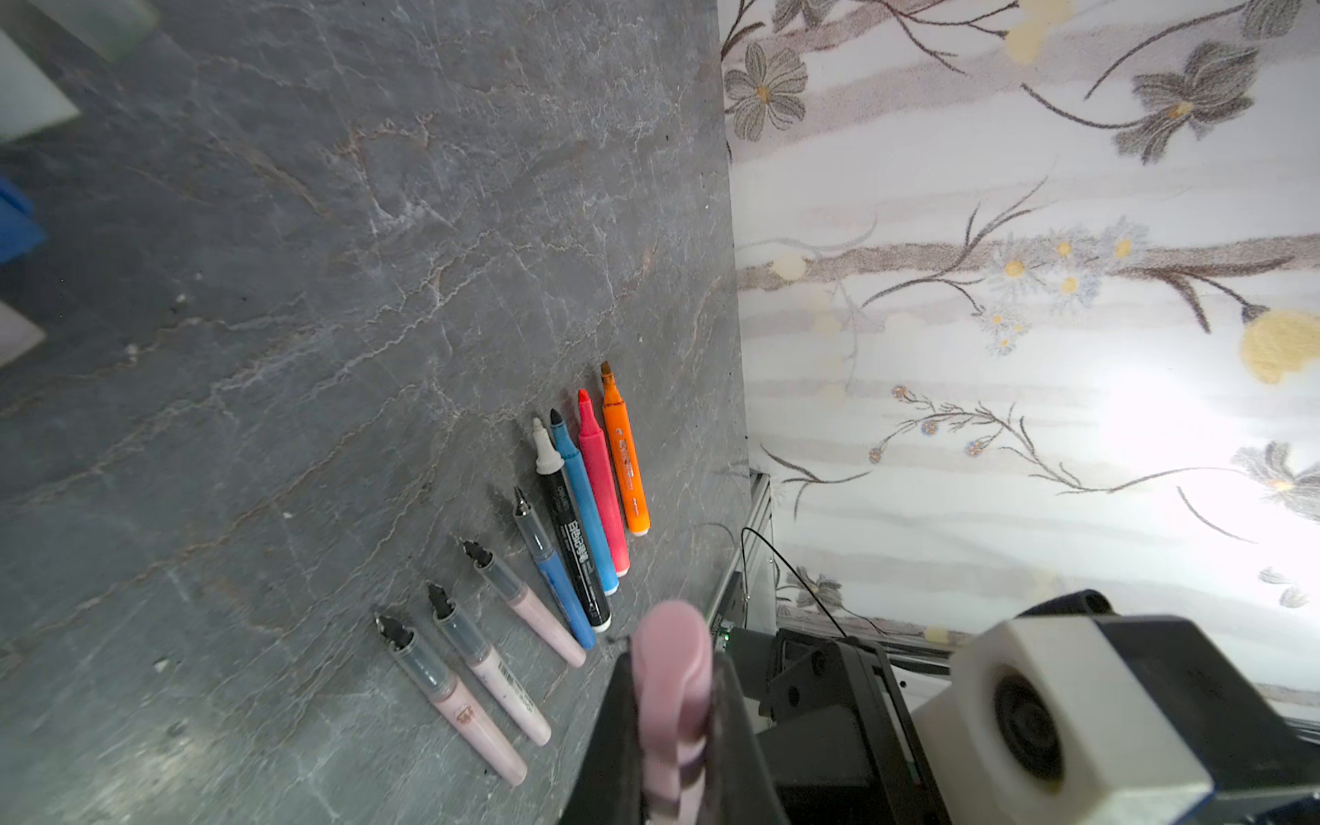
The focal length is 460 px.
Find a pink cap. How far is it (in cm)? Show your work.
Pixel: (671, 640)
Edge pixels: (636, 703), (709, 703)
Size in the image = 709 - 636 = 73 px
True size ≈ 1.0 cm
Depth = focal length * true size / size in the image = 460 * 1.0 / 73 = 6.3 cm
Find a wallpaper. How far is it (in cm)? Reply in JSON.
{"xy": [1024, 184], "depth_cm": 51.9}
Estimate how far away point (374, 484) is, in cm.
16.3
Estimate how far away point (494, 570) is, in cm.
20.6
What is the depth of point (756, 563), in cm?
68.3
